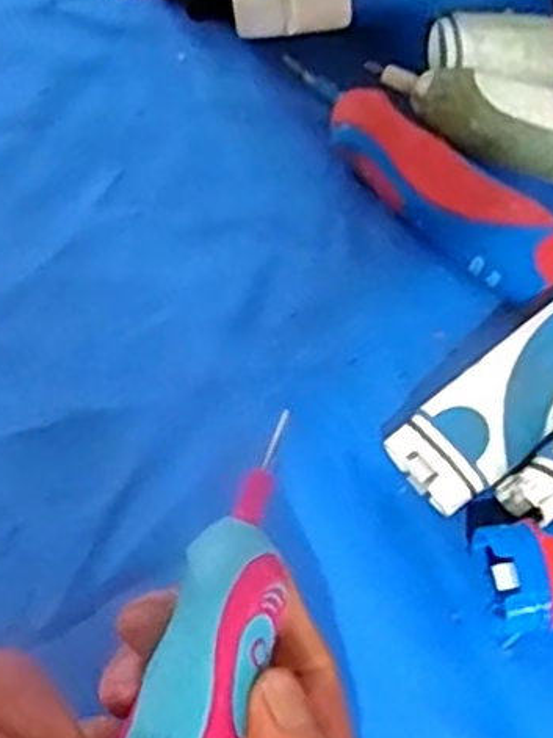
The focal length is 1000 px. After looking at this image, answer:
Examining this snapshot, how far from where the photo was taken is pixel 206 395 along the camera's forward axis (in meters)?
0.365

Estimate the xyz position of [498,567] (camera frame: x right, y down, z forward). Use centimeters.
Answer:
(7.2, 6.4, 32.5)

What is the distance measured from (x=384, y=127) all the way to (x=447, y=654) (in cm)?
20.2

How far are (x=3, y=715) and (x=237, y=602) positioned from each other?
0.066 m

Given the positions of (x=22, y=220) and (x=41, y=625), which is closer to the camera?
(x=41, y=625)

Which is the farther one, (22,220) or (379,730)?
(22,220)

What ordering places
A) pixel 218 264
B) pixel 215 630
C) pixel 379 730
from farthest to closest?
pixel 218 264 → pixel 379 730 → pixel 215 630

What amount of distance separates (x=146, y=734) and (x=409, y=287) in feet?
0.708

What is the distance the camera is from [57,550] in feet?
1.098

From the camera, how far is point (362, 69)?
42.4 cm

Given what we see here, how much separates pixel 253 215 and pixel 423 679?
0.628 ft

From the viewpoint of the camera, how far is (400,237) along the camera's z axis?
407mm

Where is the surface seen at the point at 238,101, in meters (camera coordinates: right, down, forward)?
(-0.016, -0.112, 0.431)

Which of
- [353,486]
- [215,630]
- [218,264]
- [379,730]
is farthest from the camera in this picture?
[218,264]

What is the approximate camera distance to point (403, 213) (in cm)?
40.5

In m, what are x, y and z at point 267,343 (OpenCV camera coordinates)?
(-0.004, -0.009, 0.379)

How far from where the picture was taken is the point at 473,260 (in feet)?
1.279

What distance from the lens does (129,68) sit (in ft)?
1.409

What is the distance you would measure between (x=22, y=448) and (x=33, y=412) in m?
0.015

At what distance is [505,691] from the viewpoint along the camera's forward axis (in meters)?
0.325

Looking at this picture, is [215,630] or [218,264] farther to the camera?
[218,264]

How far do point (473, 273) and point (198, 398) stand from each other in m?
0.116

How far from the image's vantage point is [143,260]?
0.390 metres
